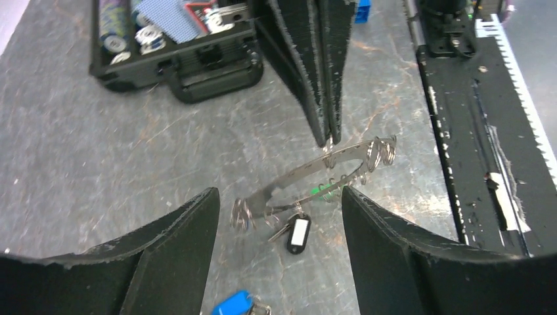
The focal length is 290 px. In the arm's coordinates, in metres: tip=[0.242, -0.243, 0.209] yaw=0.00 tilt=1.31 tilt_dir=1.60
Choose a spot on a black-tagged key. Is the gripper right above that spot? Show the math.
Black-tagged key: at (300, 221)
Spot straight below the gripper: (302, 243)
Gap right in the picture ≈ -0.001 m
Gap up in the picture ≈ 0.026 m
Picture right, in the arm's axes = (cos(yaw), sin(yaw)) = (cos(0.00), sin(0.00)) = (1.000, 0.000)
Picture up, in the arm's axes = (-sin(yaw), cos(yaw)) = (0.000, 1.000)
Move = gap right × picture right + gap up × picture up = -0.001 × (1.000, 0.000) + 0.026 × (0.000, 1.000) = (-0.001, 0.026) m
Goal = tip + move = (0.242, -0.243) + (-0.001, 0.026) = (0.241, -0.217) m
Distance to move = √((-0.001)² + 0.026²) = 0.026 m
Lined up (within 0.02 m)? 0.026 ≥ 0.02, so no
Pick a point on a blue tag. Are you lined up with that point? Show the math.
Blue tag: at (242, 300)
Spot straight below the gripper: (302, 243)
Gap right in the picture ≈ -0.066 m
Gap up in the picture ≈ -0.057 m
Picture right, in the arm's axes = (cos(yaw), sin(yaw)) = (cos(0.00), sin(0.00)) = (1.000, 0.000)
Picture up, in the arm's axes = (-sin(yaw), cos(yaw)) = (0.000, 1.000)
Move = gap right × picture right + gap up × picture up = -0.066 × (1.000, 0.000) + (-0.057) × (0.000, 1.000) = (-0.066, -0.057) m
Goal = tip + move = (0.242, -0.243) + (-0.066, -0.057) = (0.176, -0.300) m
Distance to move = √((-0.066)² + (-0.057)²) = 0.087 m
Lined up (within 0.02 m)? 0.087 ≥ 0.02, so no
